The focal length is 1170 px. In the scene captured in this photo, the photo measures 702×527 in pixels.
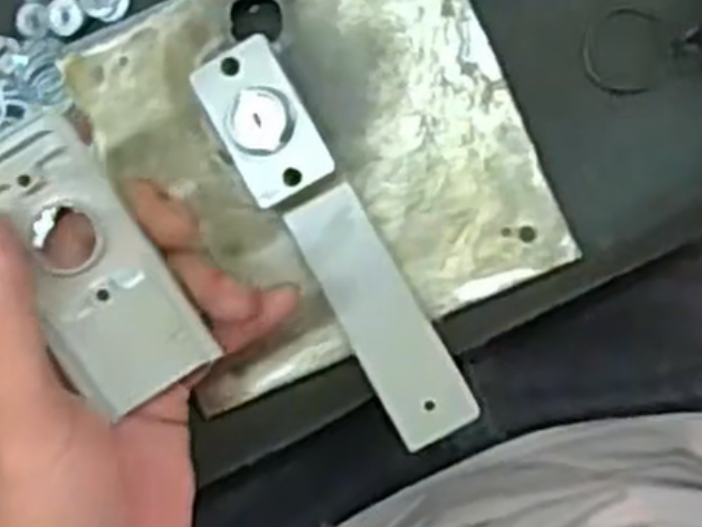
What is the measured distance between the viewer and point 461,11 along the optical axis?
423 mm

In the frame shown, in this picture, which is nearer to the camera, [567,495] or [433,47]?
[433,47]

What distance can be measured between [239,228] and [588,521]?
0.201 meters

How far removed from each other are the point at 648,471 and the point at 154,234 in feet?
1.035

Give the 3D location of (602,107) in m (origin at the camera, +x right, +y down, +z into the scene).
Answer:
(0.095, -0.059, 0.443)

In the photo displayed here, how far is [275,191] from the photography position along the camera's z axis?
389mm

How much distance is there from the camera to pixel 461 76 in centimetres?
42.3

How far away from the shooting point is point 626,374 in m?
0.594

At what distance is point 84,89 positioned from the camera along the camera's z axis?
0.431 m

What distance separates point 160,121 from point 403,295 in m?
0.112

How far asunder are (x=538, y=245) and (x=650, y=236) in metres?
0.051

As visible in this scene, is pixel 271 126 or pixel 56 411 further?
pixel 271 126

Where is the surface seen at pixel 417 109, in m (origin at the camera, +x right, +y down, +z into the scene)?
(0.024, -0.056, 0.425)

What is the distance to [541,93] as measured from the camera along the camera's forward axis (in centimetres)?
44.4

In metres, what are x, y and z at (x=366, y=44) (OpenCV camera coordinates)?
(0.006, -0.080, 0.424)

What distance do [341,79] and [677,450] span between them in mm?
265

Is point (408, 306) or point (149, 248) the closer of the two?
point (149, 248)

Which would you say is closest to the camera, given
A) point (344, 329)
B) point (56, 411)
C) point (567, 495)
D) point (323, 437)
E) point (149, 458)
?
point (56, 411)

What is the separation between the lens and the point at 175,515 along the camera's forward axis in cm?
37.3

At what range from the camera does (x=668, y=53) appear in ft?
1.434

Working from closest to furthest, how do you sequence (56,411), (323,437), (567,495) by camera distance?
(56,411) < (567,495) < (323,437)

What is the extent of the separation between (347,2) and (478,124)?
0.215 ft

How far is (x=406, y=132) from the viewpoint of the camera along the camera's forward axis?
0.426 meters
